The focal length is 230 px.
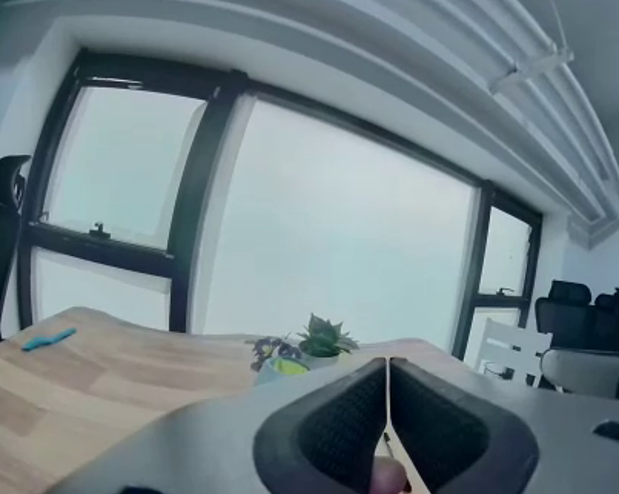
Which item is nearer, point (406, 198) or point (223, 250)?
point (223, 250)

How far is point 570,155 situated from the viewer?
0.838m

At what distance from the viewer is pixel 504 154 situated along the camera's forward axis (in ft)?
3.291

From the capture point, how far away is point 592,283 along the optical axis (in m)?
1.350

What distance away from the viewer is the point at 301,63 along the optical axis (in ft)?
2.704

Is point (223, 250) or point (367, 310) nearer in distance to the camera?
point (223, 250)

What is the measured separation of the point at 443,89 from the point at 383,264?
3.328ft

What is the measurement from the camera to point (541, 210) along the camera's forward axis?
4.489 feet

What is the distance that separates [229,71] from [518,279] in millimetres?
2532

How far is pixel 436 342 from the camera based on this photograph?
1.355 metres

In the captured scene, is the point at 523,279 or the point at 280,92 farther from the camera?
the point at 523,279

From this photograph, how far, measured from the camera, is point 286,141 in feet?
3.716

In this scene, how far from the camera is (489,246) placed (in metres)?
1.372

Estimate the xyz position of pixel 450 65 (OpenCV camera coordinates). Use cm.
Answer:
(58.8, -86.8, 76.8)

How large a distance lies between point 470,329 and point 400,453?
1415 mm

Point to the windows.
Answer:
(317, 243)

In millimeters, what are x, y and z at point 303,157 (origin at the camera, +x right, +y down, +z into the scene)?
(-44, -451, 1153)

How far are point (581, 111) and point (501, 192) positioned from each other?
86.6cm
